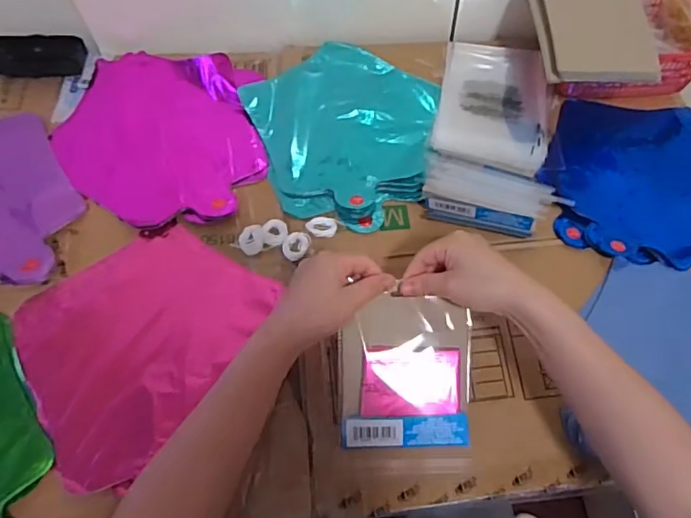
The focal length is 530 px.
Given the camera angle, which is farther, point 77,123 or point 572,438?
point 77,123

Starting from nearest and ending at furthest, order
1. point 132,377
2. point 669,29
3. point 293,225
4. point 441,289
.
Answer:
point 441,289 → point 132,377 → point 293,225 → point 669,29

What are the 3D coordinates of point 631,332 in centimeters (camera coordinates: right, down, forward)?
(30.8, 7.8, 53.2)

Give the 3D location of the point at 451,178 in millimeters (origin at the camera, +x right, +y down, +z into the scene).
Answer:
(118, -88, 577)

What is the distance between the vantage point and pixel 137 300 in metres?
0.540

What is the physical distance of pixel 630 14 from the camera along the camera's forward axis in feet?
1.970

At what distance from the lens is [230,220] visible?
1.934 ft

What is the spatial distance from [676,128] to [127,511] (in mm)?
730

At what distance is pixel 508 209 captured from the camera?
0.557m

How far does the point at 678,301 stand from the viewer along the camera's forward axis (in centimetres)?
53.0

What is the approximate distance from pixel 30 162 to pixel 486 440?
1.855ft

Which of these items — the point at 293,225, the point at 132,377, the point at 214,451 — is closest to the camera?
the point at 214,451

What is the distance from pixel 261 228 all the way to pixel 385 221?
131mm

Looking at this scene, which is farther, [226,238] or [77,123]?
[77,123]

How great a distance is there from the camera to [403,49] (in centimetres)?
73.5

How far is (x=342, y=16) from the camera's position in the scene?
741 millimetres

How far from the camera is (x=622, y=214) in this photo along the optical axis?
1.845 feet

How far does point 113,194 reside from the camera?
0.605 meters

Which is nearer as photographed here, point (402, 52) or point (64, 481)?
point (64, 481)

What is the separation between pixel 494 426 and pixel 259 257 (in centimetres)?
28.9

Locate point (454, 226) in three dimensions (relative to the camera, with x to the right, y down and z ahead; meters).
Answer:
(0.119, -0.035, 0.567)

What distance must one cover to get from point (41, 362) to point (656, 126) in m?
0.751

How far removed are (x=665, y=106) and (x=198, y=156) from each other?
591mm
